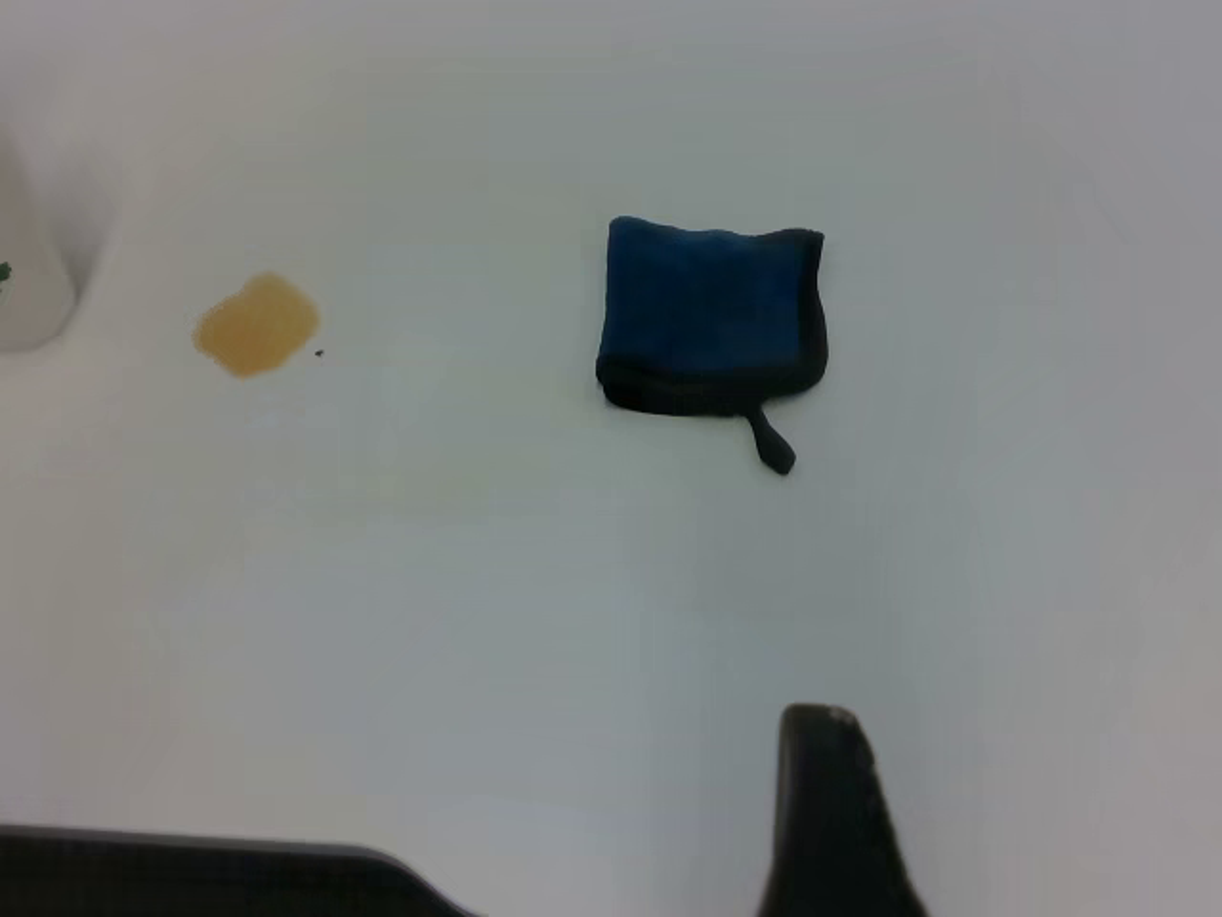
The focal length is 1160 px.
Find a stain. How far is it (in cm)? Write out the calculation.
Location: (260, 325)
Endpoints: (217, 362), (299, 290)
Size in the image = sqrt((299 - 217)**2 + (362 - 290)**2) = 109 px
True size ~ 5.8 cm
Distance = focal length * true size / size in the image = 1160 * 5.8 / 109 = 61.7 cm
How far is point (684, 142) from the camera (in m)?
0.670
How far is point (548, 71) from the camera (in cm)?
71.1
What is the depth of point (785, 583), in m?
0.507
